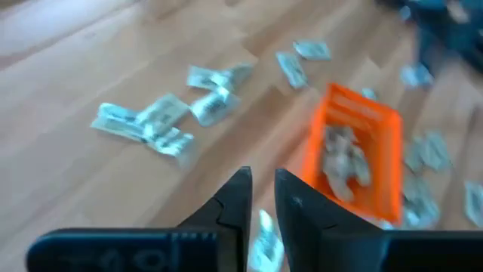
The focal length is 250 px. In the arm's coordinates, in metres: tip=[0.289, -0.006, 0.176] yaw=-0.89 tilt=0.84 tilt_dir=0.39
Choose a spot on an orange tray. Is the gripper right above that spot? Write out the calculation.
Orange tray: at (346, 109)
Spot straight below the gripper: (203, 225)
Error right in the picture ≈ 0.182 m
Error up in the picture ≈ 0.155 m
Picture right, in the arm's axes = (cos(yaw), sin(yaw)) = (cos(-0.89), sin(-0.89)) = (0.629, -0.777)
Picture up, in the arm's axes = (-sin(yaw), cos(yaw)) = (0.777, 0.629)
Move = error right * picture right + error up * picture up = 0.182 * (0.629, -0.777) + 0.155 * (0.777, 0.629) = (0.235, -0.044) m
New position = tip + move = (0.289, -0.006) + (0.235, -0.044) = (0.524, -0.050) m
Length of the move = sqrt(0.235^2 + (-0.044)^2) = 0.239 m
Lined up (within 0.02 m)? 0.239 >= 0.02, so no
